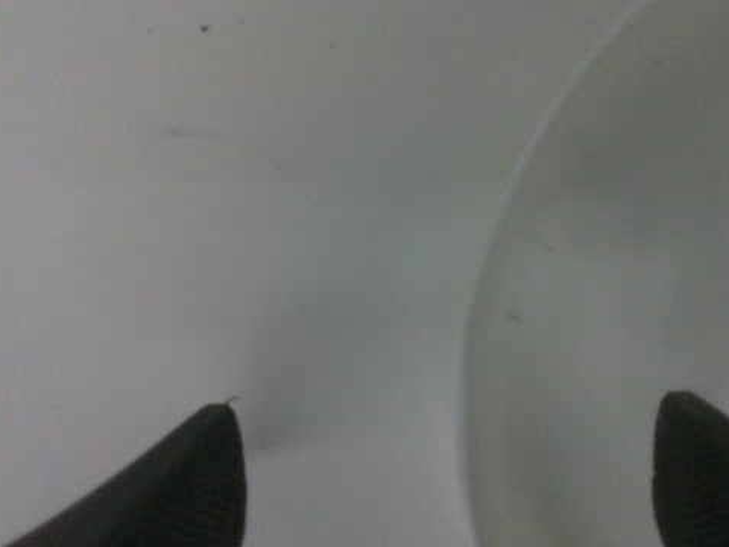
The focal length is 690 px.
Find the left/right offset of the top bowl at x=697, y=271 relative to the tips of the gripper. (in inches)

right 2.1 in

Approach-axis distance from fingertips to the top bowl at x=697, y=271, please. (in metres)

0.035 m

